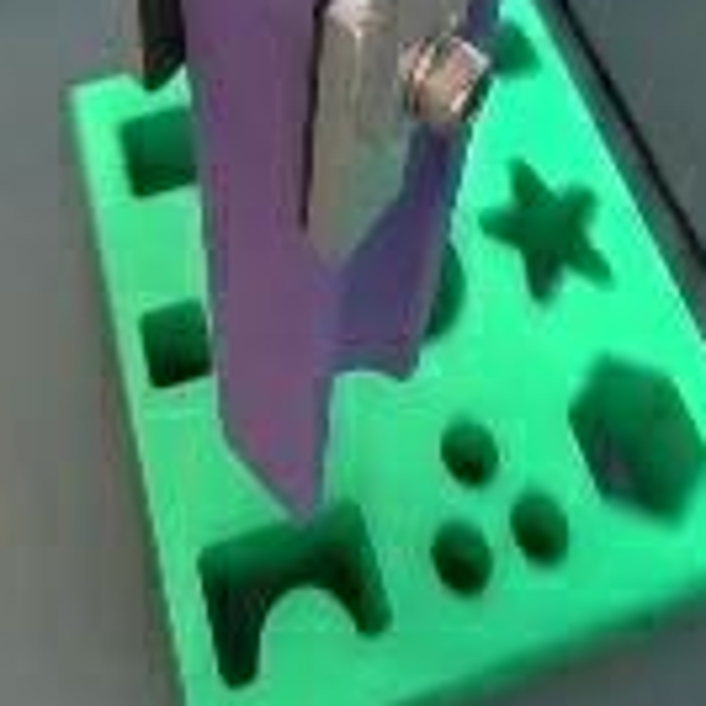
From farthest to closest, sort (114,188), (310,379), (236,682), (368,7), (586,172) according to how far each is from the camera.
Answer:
(586,172)
(114,188)
(236,682)
(310,379)
(368,7)

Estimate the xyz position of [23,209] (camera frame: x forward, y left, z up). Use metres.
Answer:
(0.390, 0.163, 0.053)

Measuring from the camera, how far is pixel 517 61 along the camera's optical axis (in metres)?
0.427

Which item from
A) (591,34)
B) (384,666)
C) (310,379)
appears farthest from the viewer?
(591,34)

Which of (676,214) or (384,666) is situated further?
(676,214)

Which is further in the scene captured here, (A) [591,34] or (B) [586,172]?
(A) [591,34]

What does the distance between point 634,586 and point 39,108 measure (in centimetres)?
32.2

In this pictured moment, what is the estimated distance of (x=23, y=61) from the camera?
0.425 metres

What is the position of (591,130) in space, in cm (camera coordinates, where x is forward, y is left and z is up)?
(40.0, -10.8, 7.8)

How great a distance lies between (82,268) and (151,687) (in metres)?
0.152

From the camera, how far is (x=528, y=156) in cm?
38.7

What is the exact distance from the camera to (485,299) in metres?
0.355

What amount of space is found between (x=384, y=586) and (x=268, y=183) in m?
0.170

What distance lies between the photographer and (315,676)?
11.27 inches

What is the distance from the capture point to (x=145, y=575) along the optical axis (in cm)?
33.7

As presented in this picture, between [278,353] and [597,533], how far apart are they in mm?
172

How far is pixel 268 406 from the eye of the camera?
0.219 meters

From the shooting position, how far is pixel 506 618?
307 mm

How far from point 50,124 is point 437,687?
0.281 m

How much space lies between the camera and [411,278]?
22.5 cm

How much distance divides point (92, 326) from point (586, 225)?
0.224 meters

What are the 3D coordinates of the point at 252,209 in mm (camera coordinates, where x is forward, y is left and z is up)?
(168, 21, 22)

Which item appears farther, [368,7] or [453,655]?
[453,655]
